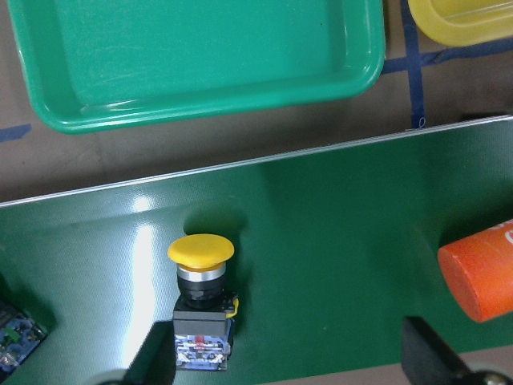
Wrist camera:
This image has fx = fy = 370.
Along its longest axis, how long is the yellow button? Use m. Round it. Format: JSON -> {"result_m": 0.04}
